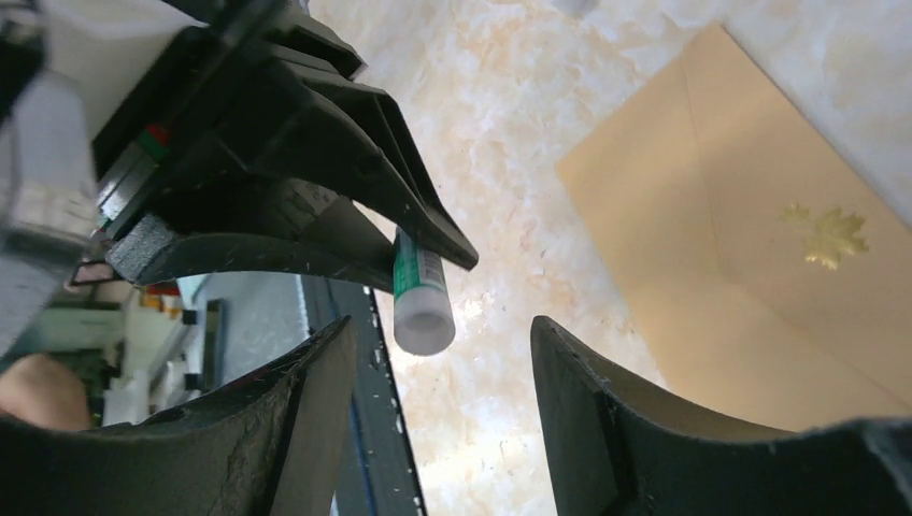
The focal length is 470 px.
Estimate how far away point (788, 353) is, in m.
0.190
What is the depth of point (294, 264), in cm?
15.3
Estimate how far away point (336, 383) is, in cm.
11.8
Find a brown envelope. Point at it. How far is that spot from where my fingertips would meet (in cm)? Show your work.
Where the fingertips would meet: at (443, 325), depth ≈ 14.9 cm
Brown envelope: at (755, 246), depth ≈ 20.3 cm
Forward = object depth - fingertip depth = 20.3 - 14.9 = 5.4 cm
Right of the fingertips ≈ 13.5 cm
Down from the fingertips ≈ -2.7 cm
Distance = sqrt(forward^2 + right^2 + down^2) = sqrt(5.4^2 + 13.5^2 + (-2.7)^2) = 14.8 cm
